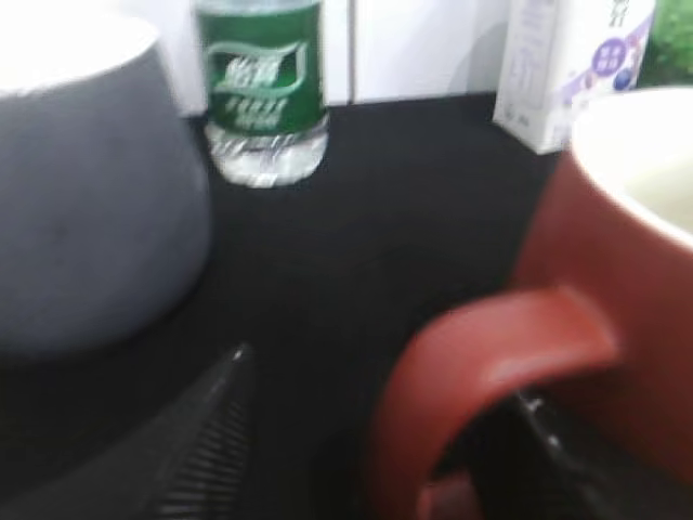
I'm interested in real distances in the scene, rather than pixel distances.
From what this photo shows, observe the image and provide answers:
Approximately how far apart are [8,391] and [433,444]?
13.0 centimetres

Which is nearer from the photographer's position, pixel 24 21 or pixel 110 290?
pixel 110 290

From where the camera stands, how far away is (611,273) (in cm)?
8.2

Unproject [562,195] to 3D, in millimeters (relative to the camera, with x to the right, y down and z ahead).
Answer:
(39, -8, 96)

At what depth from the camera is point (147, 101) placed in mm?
148

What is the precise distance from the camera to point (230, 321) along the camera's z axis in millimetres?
177

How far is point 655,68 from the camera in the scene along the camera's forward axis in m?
0.285

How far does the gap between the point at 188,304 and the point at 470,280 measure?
3.95 inches

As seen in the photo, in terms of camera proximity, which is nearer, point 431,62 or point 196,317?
point 196,317

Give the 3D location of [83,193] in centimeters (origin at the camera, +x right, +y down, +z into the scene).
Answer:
(-6.6, -1.2, 13.5)

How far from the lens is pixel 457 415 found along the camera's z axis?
8.4 centimetres

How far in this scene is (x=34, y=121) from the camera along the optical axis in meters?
0.123

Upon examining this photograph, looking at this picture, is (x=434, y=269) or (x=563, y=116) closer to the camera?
(x=434, y=269)

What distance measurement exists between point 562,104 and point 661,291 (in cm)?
22.4

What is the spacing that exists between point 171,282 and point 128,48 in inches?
3.00

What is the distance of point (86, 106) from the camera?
0.426 feet

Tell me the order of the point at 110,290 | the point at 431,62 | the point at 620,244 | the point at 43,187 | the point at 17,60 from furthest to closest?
1. the point at 431,62
2. the point at 17,60
3. the point at 110,290
4. the point at 43,187
5. the point at 620,244

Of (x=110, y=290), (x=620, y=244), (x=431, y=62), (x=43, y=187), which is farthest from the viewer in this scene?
(x=431, y=62)

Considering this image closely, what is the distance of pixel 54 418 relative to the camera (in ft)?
0.478

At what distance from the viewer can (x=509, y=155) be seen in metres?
0.282

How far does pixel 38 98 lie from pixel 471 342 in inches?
4.26

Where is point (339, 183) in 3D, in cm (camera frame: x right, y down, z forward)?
(-0.4, -2.8, 25.6)

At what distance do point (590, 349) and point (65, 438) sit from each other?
13.0 cm
